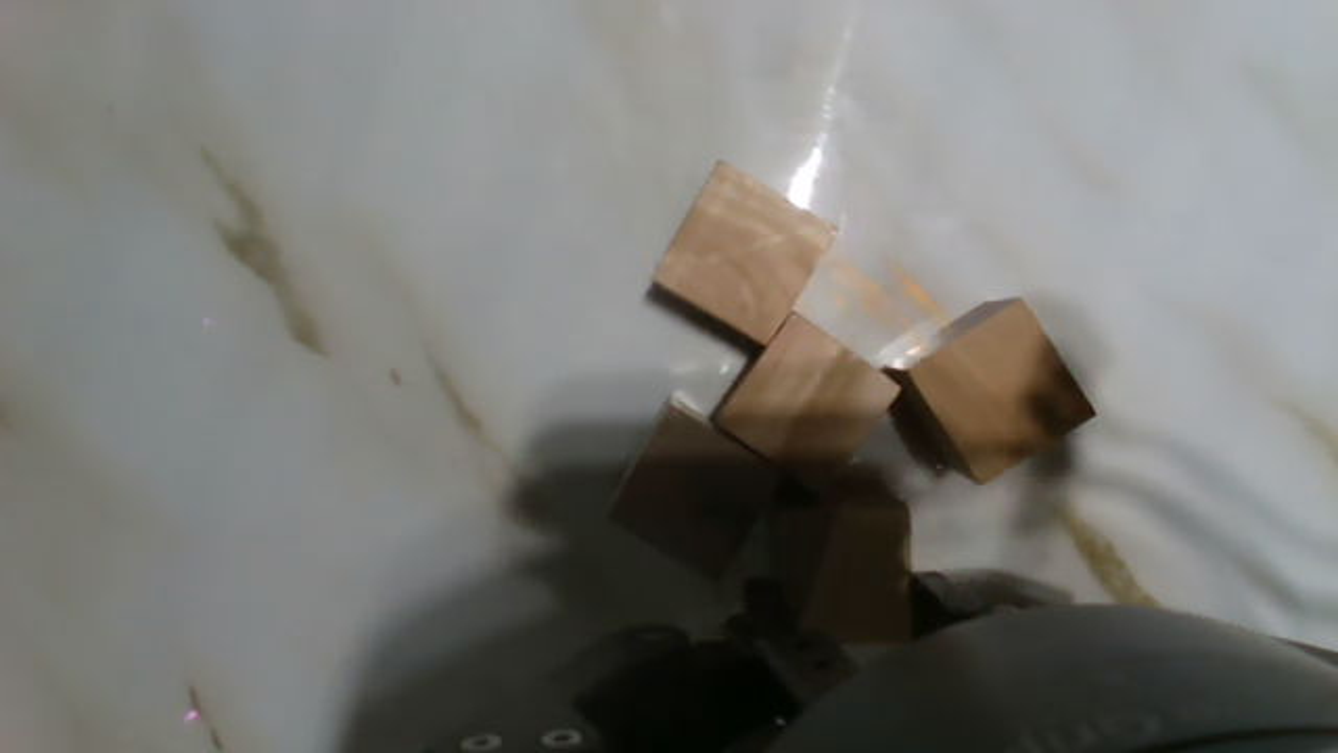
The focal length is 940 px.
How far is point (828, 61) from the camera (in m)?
0.228
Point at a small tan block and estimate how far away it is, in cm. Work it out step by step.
Location: (749, 243)
Opposite edges: (709, 313), (778, 195)
Span in pixels = sqrt((778 - 709)^2 + (313 - 195)^2) = 137 px
Real span ≈ 2.9 cm
Distance = focal length * real span / span in pixels = 940 * 2.9 / 137 = 19.9 cm
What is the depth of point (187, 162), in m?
0.233
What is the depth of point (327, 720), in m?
0.239
